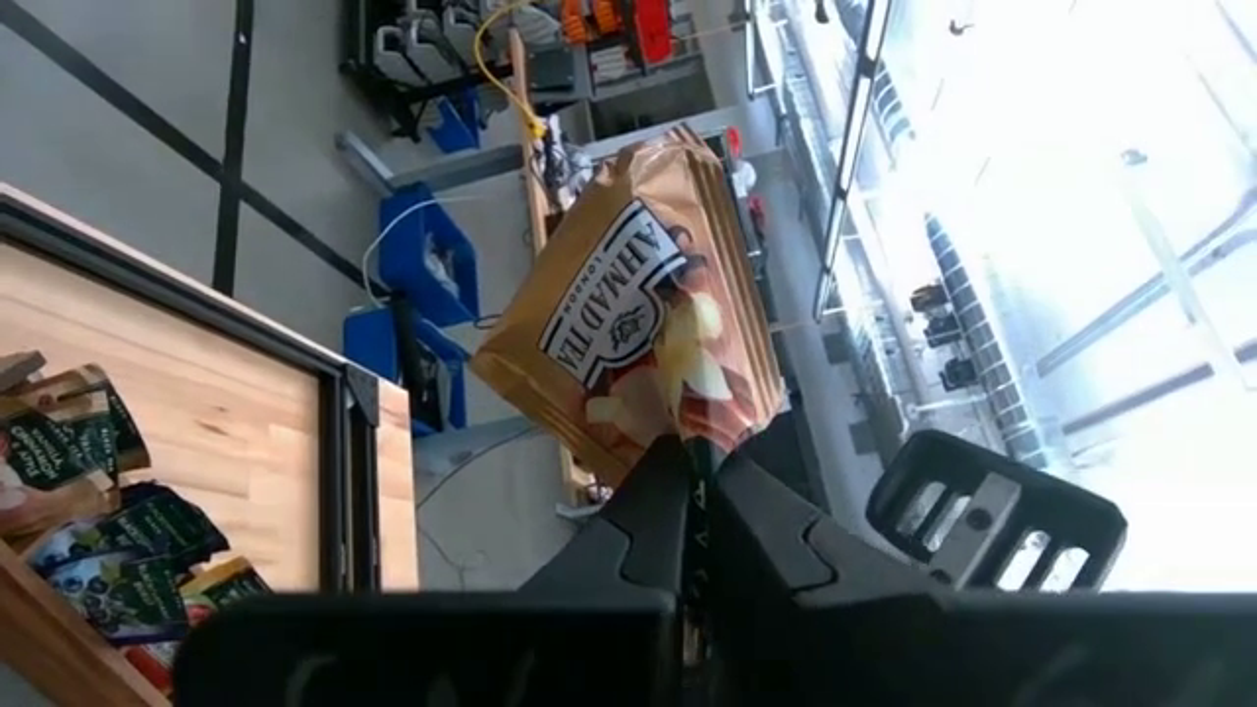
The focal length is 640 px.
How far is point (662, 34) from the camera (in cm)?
274.6
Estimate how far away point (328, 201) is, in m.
2.379
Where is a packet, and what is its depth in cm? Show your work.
Location: (625, 352)
Edges: (558, 231), (772, 415)
Apparent size = √((772 − 558)² + (415 − 231)²) = 282 px
Real size ≈ 4.8 cm
Depth = focal length × real size ÷ apparent size = 640 × 4.8 ÷ 282 = 10.9 cm
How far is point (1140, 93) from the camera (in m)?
2.564
